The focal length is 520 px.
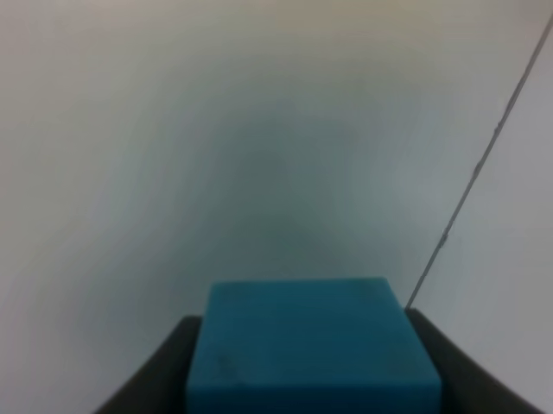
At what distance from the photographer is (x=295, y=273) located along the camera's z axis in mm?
238

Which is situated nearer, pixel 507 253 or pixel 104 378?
pixel 104 378

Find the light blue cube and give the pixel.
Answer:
[311, 354]

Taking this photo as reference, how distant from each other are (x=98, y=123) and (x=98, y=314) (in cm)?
8.2

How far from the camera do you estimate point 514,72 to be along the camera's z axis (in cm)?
22.7

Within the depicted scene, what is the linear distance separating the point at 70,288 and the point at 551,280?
0.231 m

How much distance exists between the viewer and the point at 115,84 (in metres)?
0.193

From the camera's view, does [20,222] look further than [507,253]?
No

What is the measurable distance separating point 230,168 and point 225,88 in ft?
0.106

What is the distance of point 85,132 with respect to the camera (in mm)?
197

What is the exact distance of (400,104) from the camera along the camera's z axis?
22.1 cm

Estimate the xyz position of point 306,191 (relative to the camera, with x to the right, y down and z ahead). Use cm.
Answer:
(1.4, -0.8, 22.5)

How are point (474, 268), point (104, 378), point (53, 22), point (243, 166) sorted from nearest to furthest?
point (104, 378)
point (53, 22)
point (243, 166)
point (474, 268)

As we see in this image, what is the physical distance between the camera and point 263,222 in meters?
0.225

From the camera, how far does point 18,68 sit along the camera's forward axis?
18.5cm

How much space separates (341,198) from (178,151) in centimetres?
7.4

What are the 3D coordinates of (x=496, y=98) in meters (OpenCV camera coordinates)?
(0.097, -0.049, 0.230)

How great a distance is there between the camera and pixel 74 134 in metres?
0.196
